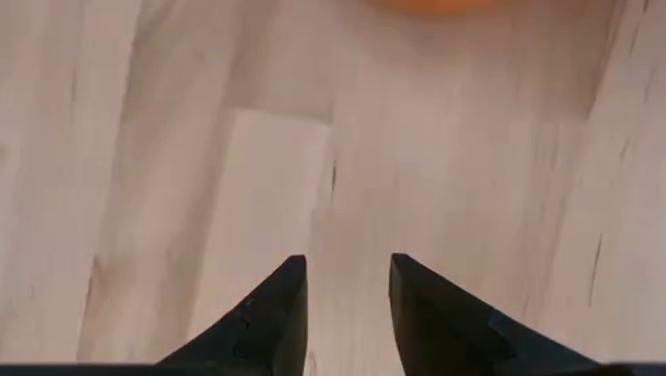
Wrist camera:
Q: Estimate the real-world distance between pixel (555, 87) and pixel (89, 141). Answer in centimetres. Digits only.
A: 19.4
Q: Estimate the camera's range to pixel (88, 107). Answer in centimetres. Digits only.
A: 19.1
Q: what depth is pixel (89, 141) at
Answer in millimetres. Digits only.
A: 191
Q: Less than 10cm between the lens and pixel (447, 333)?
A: Yes.
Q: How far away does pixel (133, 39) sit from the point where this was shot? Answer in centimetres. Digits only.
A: 18.8
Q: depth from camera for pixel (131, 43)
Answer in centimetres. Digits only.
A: 18.8
